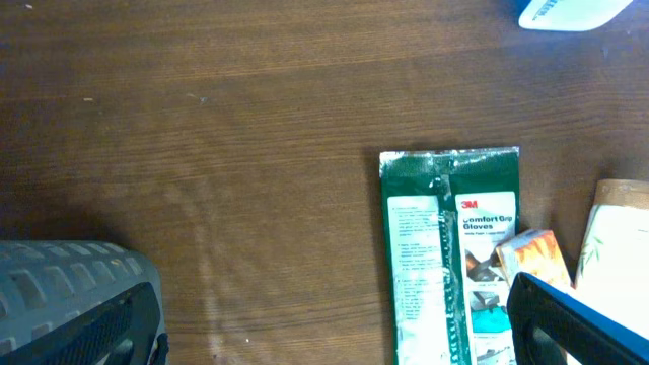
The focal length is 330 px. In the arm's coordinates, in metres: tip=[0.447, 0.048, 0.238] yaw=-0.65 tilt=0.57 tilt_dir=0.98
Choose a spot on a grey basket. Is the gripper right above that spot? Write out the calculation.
Grey basket: at (62, 275)
Spot straight below the gripper: (333, 241)
Error right in the image ≈ -0.183 m
Error up in the image ≈ -0.017 m
Image right, in the arm's axes = (cos(yaw), sin(yaw)) = (cos(-0.65), sin(-0.65)) = (0.796, -0.605)
Image up, in the arm's axes = (-sin(yaw), cos(yaw)) = (0.605, 0.796)
Move = error right × image right + error up × image up = -0.183 × (0.796, -0.605) + (-0.017) × (0.605, 0.796) = (-0.156, 0.097) m
New position = tip + move = (0.447, 0.048) + (-0.156, 0.097) = (0.291, 0.145) m
Distance to move = √((-0.156)² + 0.097²) = 0.184 m
Lined up (within 0.02 m)? 0.184 ≥ 0.02, so no
